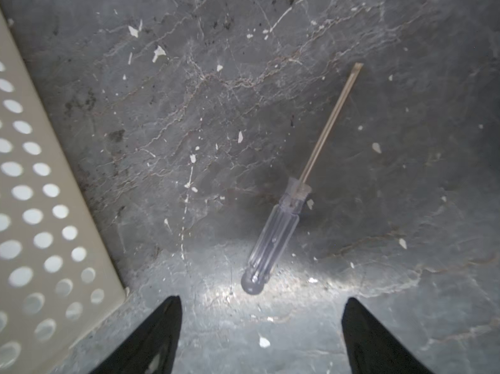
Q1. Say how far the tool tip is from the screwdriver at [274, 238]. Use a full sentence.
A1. The separation between the fingertips and the screwdriver at [274, 238] measures 52 millimeters.

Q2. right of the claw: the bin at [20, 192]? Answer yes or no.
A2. No.

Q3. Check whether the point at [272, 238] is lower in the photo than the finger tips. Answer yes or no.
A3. No.

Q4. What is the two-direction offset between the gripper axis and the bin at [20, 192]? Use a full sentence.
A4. To line the gripper up with the bin at [20, 192] in its own frame, it should move 150 millimeters to the left and 27 millimeters up.

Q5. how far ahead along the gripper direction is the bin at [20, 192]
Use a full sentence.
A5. The approach depth from the fingertips to the bin at [20, 192] is about 48 millimeters.

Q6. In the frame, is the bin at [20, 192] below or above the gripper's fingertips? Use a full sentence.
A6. The bin at [20, 192] appears above the gripper's fingertips in the frame.

